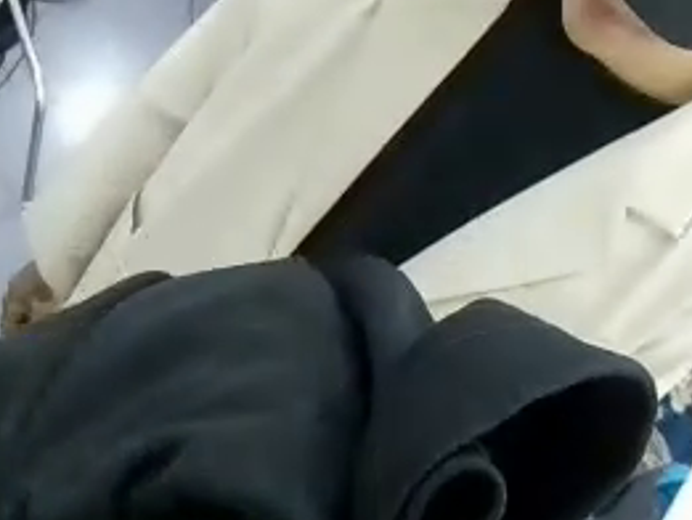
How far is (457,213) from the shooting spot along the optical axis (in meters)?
0.70

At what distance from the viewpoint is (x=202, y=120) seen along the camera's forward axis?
791 millimetres

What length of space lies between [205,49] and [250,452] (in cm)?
71.7

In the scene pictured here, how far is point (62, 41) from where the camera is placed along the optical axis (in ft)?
7.62

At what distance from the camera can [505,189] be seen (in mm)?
680

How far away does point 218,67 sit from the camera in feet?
2.62

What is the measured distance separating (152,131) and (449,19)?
317 mm

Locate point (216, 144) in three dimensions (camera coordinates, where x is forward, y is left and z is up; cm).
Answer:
(77.1, 10.5, 9.3)

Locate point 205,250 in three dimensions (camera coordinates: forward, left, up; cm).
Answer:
(79.1, 11.6, 0.8)

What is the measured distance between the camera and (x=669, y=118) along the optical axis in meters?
0.61

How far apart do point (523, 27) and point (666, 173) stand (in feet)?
0.46

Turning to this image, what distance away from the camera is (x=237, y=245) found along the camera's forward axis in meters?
0.77

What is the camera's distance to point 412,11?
66.7cm

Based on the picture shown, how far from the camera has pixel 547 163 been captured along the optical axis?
66.4cm

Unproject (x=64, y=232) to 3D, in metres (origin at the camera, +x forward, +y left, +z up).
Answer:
(0.918, 0.274, 0.028)
